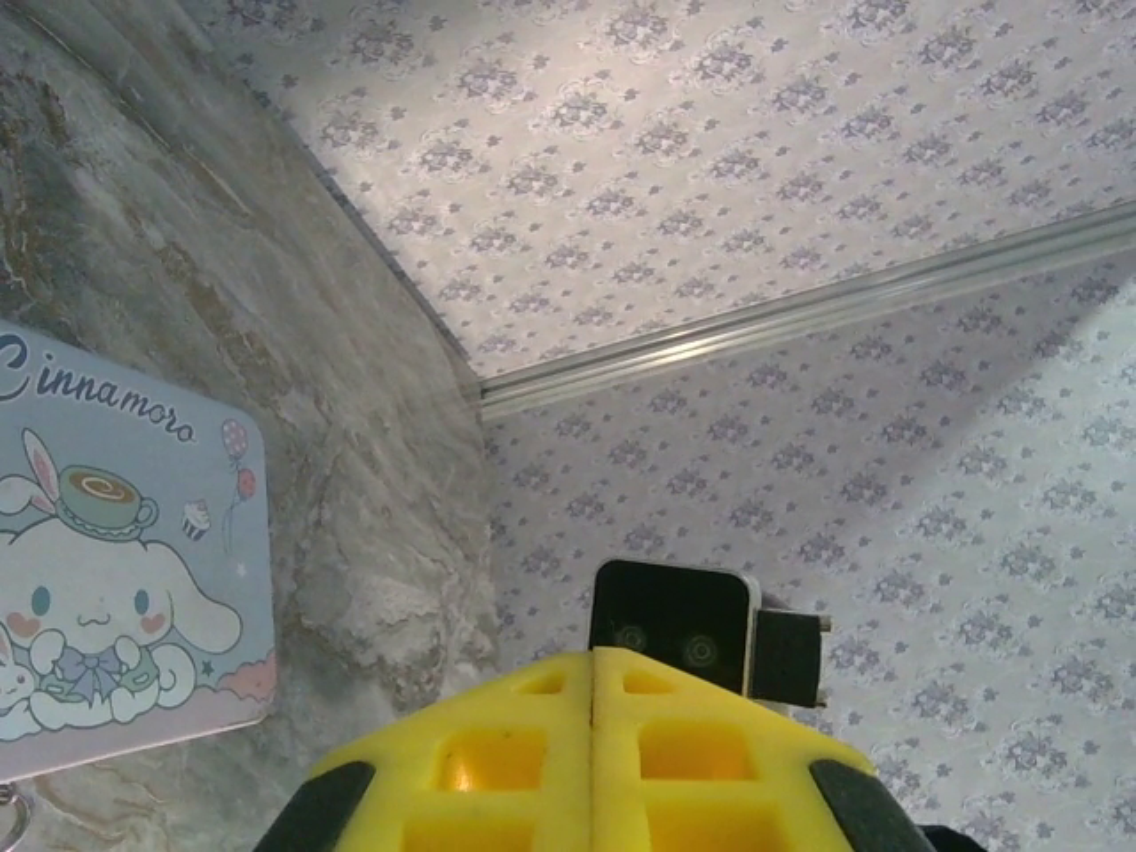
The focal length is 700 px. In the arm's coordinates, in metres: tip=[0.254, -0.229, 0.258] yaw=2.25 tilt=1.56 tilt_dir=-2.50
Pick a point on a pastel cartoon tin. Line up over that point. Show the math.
Pastel cartoon tin: at (125, 568)
Spot straight below the gripper: left of the image
Gap right in the image ≈ 0.027 m
Gap up in the image ≈ 0.112 m
Image right, in the arm's axes = (cos(yaw), sin(yaw)) = (cos(2.25), sin(2.25)) = (-0.628, 0.778)
Image up, in the arm's axes = (-sin(yaw), cos(yaw)) = (-0.778, -0.628)
Move = gap right × image right + gap up × image up = 0.027 × (-0.628, 0.778) + 0.112 × (-0.778, -0.628) = (-0.104, -0.049) m
Target = tip + move = (0.254, -0.229) + (-0.104, -0.049) = (0.150, -0.278) m
Distance to move = √((-0.104)² + (-0.049)²) = 0.115 m
Lined up already (within 0.02 m)? 0.115 ≥ 0.02, so no
